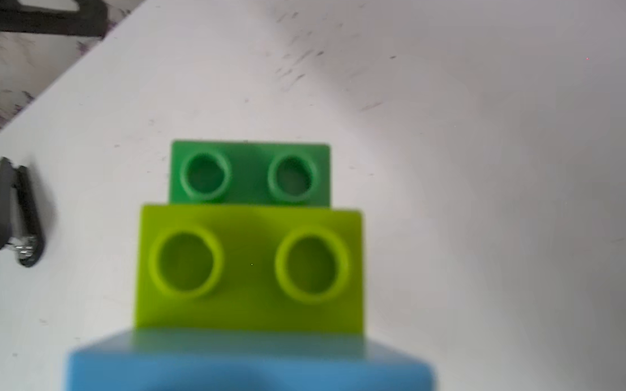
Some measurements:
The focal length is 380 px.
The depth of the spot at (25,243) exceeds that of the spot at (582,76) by 6.5 cm.
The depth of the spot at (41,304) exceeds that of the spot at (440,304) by 8.6 cm.
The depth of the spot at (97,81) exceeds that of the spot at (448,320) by 23.2 cm.
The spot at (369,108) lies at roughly 33.5 cm from the camera.
